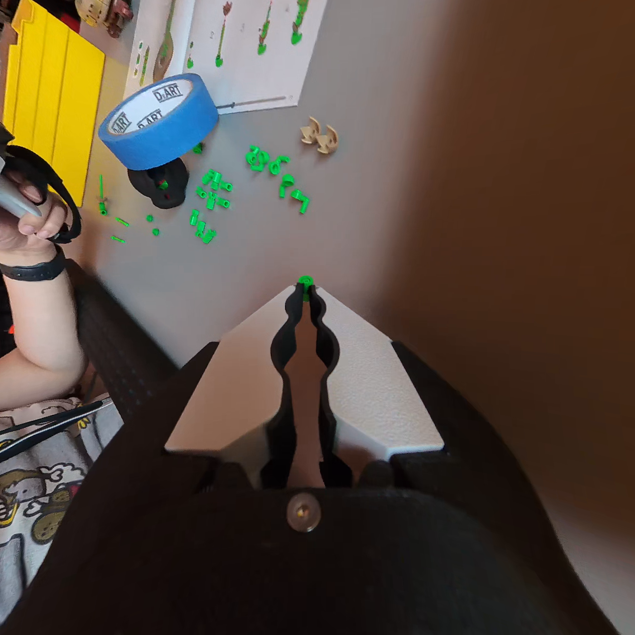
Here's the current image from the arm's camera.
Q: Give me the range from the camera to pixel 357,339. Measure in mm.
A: 97 millimetres
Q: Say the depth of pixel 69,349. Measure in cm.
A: 44.4 centimetres
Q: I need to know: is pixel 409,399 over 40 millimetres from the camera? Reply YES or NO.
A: YES
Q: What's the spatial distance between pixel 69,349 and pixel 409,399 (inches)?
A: 21.9 inches
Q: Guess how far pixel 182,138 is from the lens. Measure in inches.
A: 8.5 inches
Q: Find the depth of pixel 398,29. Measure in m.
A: 0.147 metres
